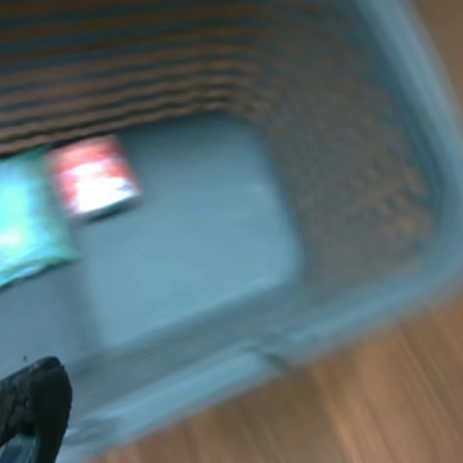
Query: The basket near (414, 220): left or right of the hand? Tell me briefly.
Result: That's right.
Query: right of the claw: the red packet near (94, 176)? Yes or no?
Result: No.
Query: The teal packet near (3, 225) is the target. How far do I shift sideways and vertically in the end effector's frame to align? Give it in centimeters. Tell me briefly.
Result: The gripper should go 26.1cm left and 9.0cm down.
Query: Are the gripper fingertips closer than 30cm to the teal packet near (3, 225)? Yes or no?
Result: No.
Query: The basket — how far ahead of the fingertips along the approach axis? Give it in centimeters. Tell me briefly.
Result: Around 20.6cm forward.
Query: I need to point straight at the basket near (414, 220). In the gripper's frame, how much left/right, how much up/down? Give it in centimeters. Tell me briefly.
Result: Go 9.3cm right and 5.4cm down.
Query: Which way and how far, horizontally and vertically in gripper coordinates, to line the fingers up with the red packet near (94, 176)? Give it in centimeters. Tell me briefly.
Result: Go 19.2cm left and 6.1cm down.
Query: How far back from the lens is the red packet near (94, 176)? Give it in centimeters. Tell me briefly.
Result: Around 41.5cm.
